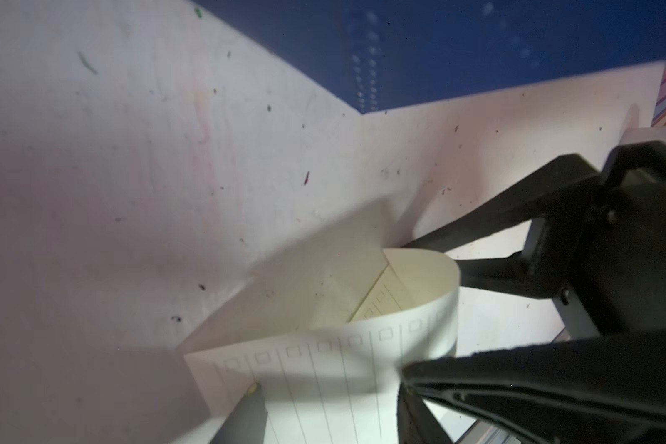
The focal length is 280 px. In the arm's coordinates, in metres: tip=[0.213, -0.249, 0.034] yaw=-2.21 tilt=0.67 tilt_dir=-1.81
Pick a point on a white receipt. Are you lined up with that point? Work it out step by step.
White receipt: at (325, 374)
Spot straight below the gripper: (312, 384)
Offset right in the image: about 0.005 m
Offset up in the image: about 0.002 m
Image right, in the arm's axes = (cos(yaw), sin(yaw)) = (cos(-2.21), sin(-2.21)) = (-0.597, -0.803)
Image up, in the arm's axes = (-sin(yaw), cos(yaw)) = (0.803, -0.597)
Move = offset right * image right + offset up * image up = 0.005 * (-0.597, -0.803) + 0.002 * (0.803, -0.597) = (-0.001, -0.005) m
Target = tip + move = (0.213, -0.249) + (-0.001, -0.005) = (0.212, -0.254) m
Distance to move = sqrt((-0.001)^2 + (-0.005)^2) = 0.005 m
Lined up (within 0.02 m)? 0.005 < 0.02, so yes
